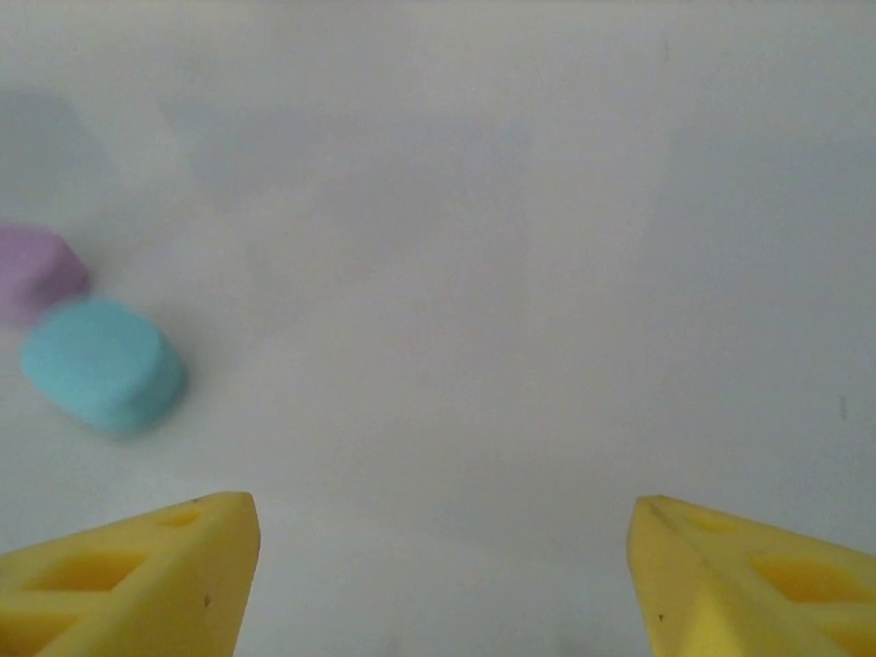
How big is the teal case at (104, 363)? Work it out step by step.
True size: about 5.9 cm
Edge pixels: (40, 324), (172, 405)
Apparent size = sqrt((172 - 40)^2 + (405 - 324)^2) = 155 px
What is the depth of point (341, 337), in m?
0.214
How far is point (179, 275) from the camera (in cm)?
24.3
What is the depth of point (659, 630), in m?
0.083
